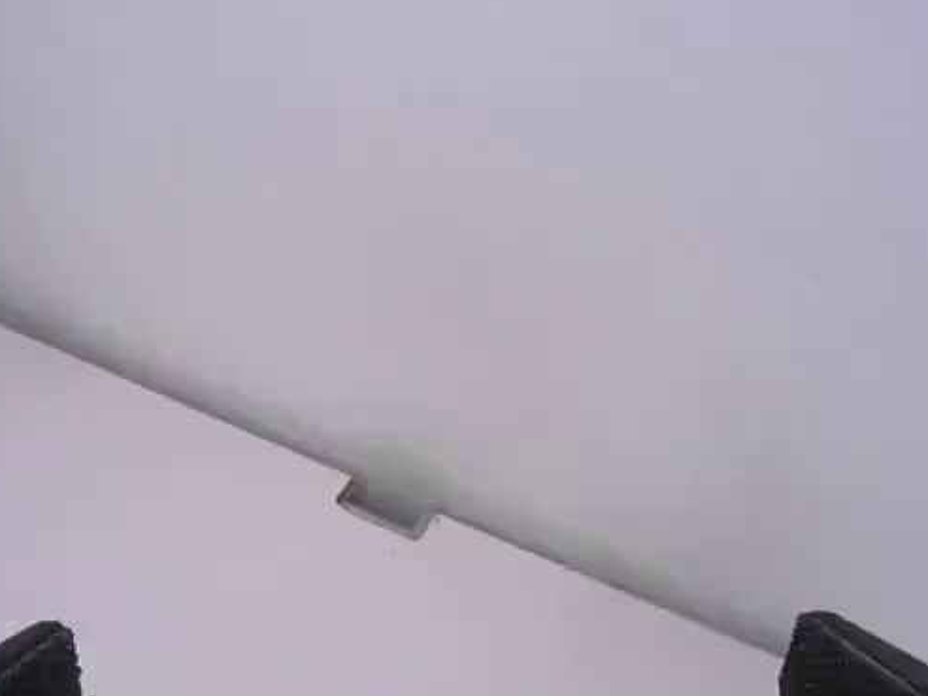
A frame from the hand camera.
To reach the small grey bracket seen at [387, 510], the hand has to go left.
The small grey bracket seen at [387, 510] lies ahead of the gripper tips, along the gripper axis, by 36.4 centimeters.
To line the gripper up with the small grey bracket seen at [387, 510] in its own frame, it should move 3.3 centimeters left and 23.4 centimeters down.
